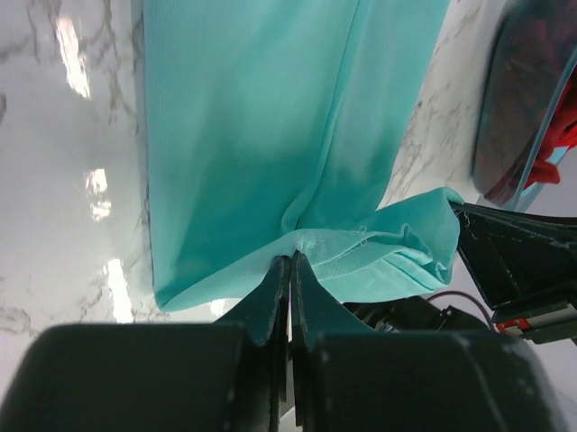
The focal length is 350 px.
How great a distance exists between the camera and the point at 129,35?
0.415 feet

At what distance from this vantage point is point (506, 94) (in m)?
0.36

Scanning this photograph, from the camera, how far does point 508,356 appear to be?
0.03 metres

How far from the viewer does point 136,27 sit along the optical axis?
0.13m

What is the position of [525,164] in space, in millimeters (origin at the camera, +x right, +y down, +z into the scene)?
(255, -59, 386)

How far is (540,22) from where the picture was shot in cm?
31.2

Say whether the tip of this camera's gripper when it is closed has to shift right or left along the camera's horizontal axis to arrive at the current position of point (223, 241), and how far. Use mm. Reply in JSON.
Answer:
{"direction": "left", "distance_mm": 39}

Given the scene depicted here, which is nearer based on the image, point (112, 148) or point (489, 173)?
point (112, 148)

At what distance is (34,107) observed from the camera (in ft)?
0.39

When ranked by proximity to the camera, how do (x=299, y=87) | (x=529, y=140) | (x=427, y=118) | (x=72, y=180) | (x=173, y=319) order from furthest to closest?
(x=529, y=140) > (x=427, y=118) > (x=173, y=319) > (x=299, y=87) > (x=72, y=180)

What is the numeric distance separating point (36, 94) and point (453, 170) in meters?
0.45

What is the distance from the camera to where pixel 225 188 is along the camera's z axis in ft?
0.63

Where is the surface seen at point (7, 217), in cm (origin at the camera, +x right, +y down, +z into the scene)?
(-10.4, 0.0, 12.7)

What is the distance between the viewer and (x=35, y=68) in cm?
11.3

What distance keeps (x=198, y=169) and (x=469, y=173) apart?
459 millimetres

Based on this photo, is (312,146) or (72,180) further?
(312,146)

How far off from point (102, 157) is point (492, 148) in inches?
17.22

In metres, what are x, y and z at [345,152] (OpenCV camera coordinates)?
(0.037, -0.046, 0.251)

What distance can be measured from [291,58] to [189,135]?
0.07 metres

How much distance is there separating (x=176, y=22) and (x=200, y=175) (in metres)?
0.07

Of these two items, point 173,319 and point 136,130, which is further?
point 173,319

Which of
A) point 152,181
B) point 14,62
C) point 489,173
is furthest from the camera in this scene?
point 489,173

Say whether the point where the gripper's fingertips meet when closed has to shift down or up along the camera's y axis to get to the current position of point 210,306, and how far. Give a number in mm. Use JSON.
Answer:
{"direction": "down", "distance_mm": 42}

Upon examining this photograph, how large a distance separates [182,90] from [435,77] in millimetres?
239

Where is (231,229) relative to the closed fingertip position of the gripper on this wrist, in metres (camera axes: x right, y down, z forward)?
(-0.035, -0.011, 0.058)

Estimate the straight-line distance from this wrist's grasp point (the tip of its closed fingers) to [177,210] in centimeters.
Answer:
6.6

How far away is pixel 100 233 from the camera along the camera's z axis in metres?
0.16
